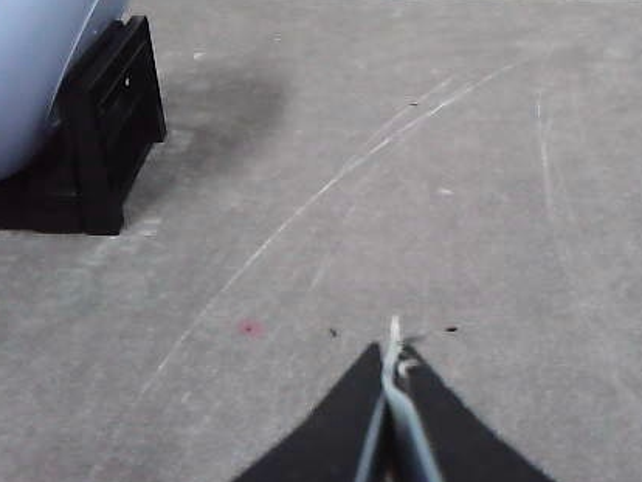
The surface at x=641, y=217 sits 0.38 metres from the camera.
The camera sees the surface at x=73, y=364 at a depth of 0.30 metres.
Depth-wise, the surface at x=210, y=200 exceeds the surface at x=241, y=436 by 0.14 metres.
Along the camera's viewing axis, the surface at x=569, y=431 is 0.26 metres out.
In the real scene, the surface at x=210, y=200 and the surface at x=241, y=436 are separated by 0.17 metres, point to point.
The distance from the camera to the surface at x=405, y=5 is 0.70 metres.
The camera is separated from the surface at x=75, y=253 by 0.36 metres.
